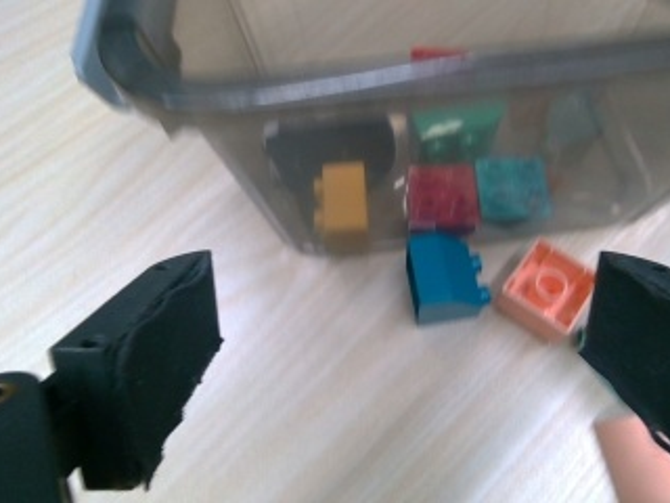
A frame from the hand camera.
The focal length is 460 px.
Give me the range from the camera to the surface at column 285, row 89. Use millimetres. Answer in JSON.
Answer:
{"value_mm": 110}
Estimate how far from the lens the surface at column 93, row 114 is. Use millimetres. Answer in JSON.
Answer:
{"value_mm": 296}
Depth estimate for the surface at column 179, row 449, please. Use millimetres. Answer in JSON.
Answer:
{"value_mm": 201}
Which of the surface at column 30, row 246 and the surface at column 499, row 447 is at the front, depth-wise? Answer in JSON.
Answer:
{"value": "surface at column 499, row 447"}
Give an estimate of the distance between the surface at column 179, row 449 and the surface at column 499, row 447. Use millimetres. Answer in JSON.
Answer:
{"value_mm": 137}
